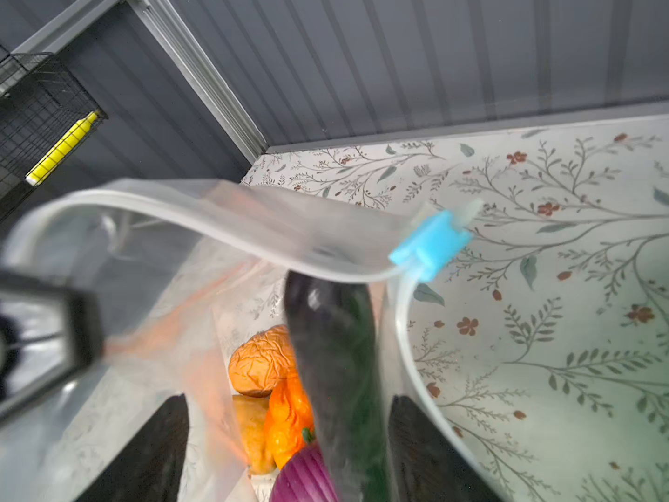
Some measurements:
* **the purple onion vertical alignment error from the tool axis, hand camera:** down by 11.5 cm
* **remaining gripper advance to the purple onion:** 3.2 cm
* **sideways offset of the purple onion from fingertips:** right by 1.0 cm
